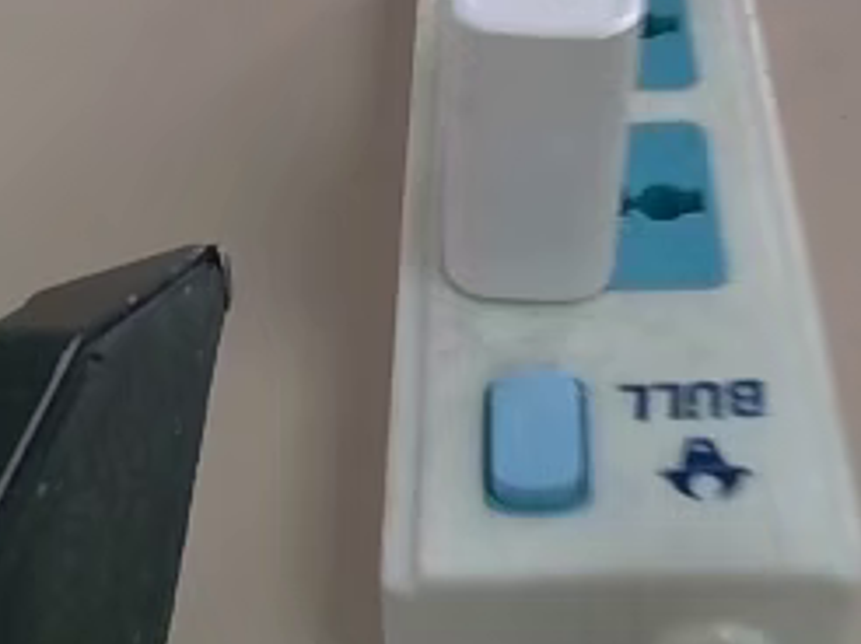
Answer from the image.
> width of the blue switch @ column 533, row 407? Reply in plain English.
The blue switch @ column 533, row 407 is roughly 12 millimetres across.
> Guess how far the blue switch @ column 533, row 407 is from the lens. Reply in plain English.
The estimated depth of the blue switch @ column 533, row 407 from the camera is 168 millimetres.
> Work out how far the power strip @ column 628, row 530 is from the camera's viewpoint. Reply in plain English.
The camera sees the power strip @ column 628, row 530 at a depth of 161 millimetres.
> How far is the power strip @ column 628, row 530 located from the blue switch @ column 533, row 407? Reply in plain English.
Straight-line distance, the power strip @ column 628, row 530 to the blue switch @ column 533, row 407: 19 millimetres.
